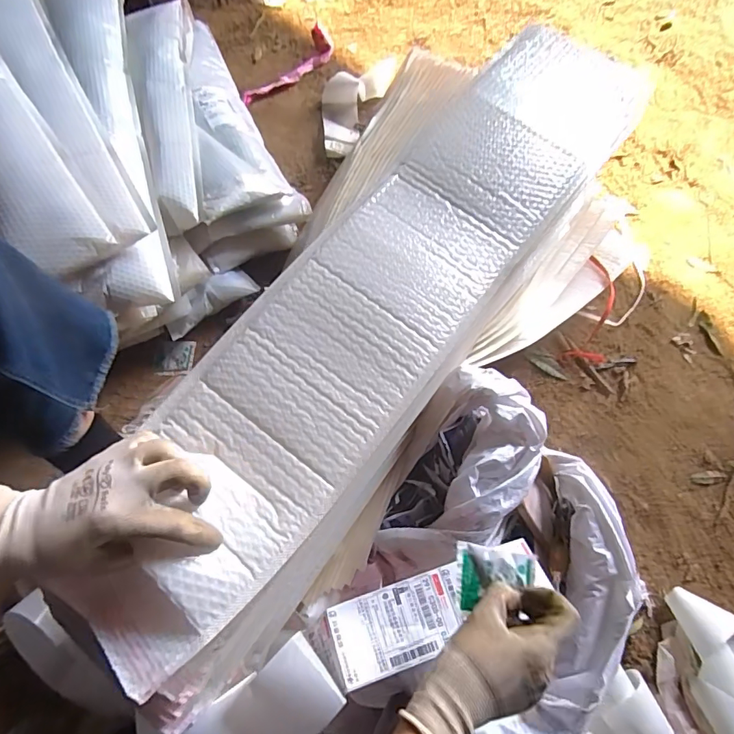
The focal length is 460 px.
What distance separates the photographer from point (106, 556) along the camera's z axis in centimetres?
32.3

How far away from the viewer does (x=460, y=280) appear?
0.459 m

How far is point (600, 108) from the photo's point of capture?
20.74 inches

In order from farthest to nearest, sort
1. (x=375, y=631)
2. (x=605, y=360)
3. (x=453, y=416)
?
(x=605, y=360) > (x=453, y=416) > (x=375, y=631)

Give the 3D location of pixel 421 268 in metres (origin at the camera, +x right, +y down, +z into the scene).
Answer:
(0.055, -0.099, 0.460)

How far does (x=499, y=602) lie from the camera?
1.254 ft

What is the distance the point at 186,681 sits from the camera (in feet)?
1.164

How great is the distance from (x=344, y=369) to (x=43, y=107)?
643 millimetres

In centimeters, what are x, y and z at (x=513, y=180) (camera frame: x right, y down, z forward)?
(15.9, -20.1, 49.5)

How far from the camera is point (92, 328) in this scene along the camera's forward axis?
1.843ft

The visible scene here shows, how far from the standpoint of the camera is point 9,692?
623 mm

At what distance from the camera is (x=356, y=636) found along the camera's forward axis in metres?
0.466

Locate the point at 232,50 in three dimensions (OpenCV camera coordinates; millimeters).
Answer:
(-303, -716, 1034)

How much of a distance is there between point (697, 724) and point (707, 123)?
3.447 ft

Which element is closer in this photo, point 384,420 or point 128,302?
point 384,420

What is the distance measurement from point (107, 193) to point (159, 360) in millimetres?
278

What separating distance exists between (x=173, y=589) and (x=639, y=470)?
0.689 m

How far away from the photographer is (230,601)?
341 millimetres

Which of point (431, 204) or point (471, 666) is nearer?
point (471, 666)

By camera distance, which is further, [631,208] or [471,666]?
[631,208]

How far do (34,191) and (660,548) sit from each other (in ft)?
3.407

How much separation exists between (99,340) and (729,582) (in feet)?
3.091

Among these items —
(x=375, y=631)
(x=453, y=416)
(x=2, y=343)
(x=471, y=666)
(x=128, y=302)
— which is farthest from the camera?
(x=128, y=302)
